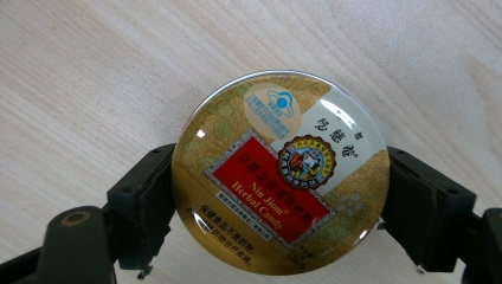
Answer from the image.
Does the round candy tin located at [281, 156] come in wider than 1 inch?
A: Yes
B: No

A: Yes

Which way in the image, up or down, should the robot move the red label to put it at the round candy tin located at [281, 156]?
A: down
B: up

B: up

